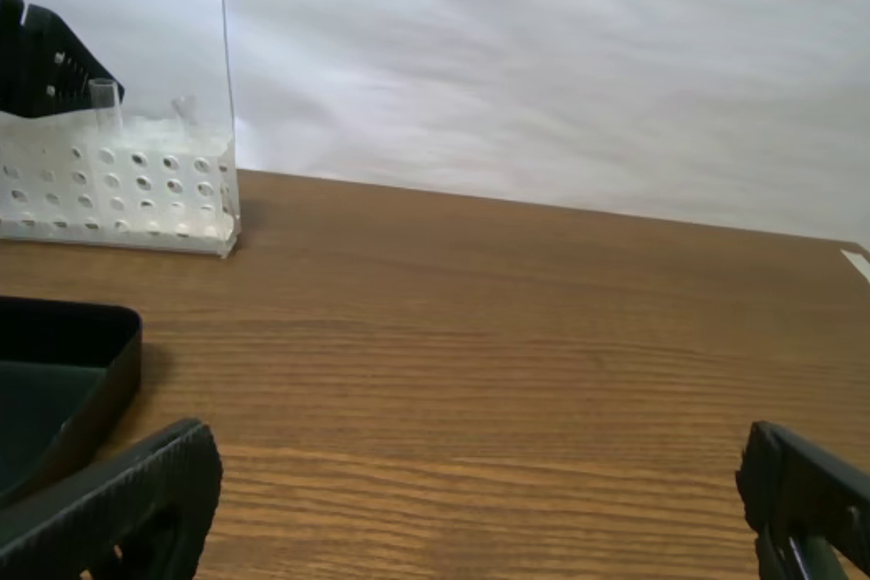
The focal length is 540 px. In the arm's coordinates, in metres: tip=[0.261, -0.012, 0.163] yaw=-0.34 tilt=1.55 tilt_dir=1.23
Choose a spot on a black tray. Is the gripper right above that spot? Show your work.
Black tray: pixel (43, 353)
Going straight down, the gripper lands: below the picture
Error right in the picture ≈ -0.242 m
Error up in the picture ≈ 0.183 m
Picture right, in the arm's axes = (cos(yaw), sin(yaw)) = (cos(-0.34), sin(-0.34)) = (0.943, -0.333)
Picture up, in the arm's axes = (-sin(yaw), cos(yaw)) = (0.333, 0.943)
Move = error right × picture right + error up × picture up = -0.242 × (0.943, -0.333) + 0.183 × (0.333, 0.943) = (-0.167, 0.253) m
Target = tip + move = (0.261, -0.012) + (-0.167, 0.253) = (0.094, 0.241) m
Distance to move = √((-0.167)² + 0.253²) = 0.303 m
Lined up (within 0.02 m)? 0.303 ≥ 0.02, so no
